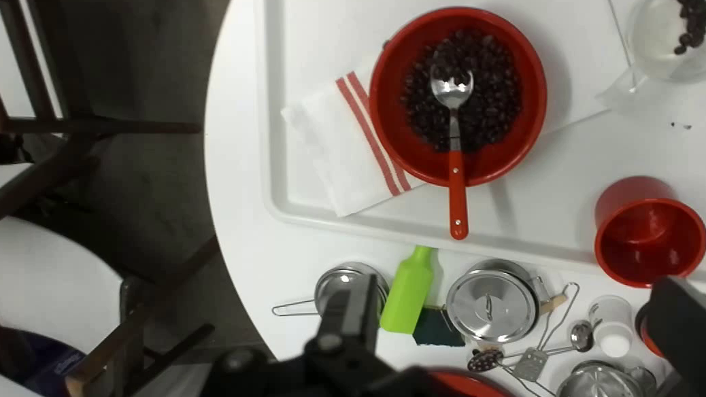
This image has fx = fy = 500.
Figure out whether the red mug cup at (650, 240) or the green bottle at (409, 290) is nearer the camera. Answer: red mug cup
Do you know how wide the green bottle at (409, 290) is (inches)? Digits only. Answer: 1.7
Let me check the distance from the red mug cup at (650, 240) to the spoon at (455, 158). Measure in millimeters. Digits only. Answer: 222
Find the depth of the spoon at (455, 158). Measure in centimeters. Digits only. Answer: 49.1
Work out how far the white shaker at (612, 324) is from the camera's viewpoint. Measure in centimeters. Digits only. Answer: 53.1
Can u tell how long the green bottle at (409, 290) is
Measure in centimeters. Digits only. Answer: 11.2
